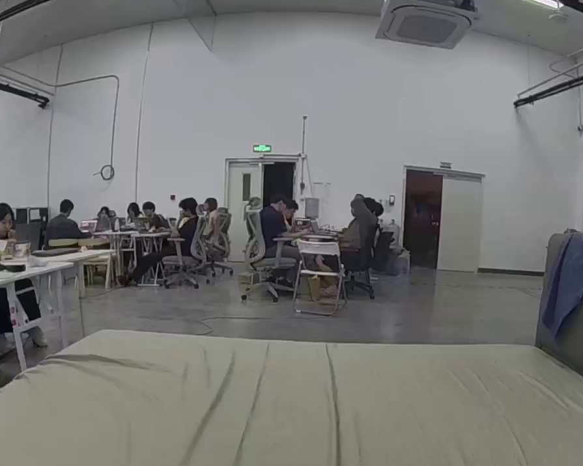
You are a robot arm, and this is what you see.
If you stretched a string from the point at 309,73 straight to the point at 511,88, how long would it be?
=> My estimate is 4.32m.
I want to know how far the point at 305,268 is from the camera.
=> Its depth is about 4.05m.
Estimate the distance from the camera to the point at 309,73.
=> 7.20m.
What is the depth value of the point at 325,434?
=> Close to 0.78m.
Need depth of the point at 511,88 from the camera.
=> Depth: 6.80m.
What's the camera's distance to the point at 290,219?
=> Roughly 4.83m from the viewpoint.
